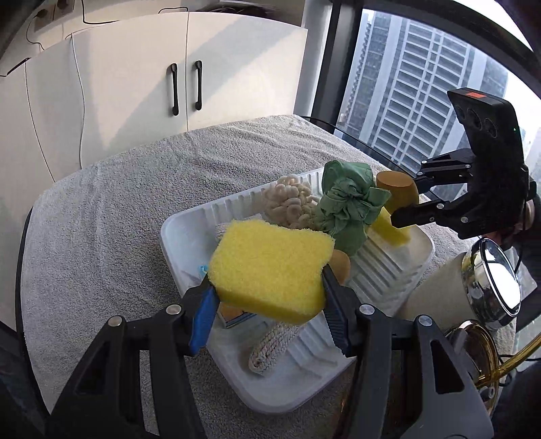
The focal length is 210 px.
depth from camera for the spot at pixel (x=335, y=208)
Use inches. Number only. 7.1
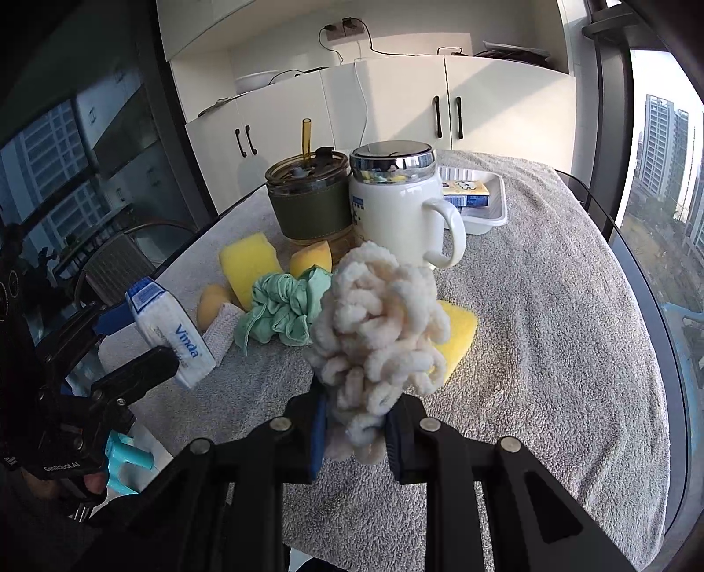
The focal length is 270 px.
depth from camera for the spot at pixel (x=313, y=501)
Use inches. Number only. 5.2
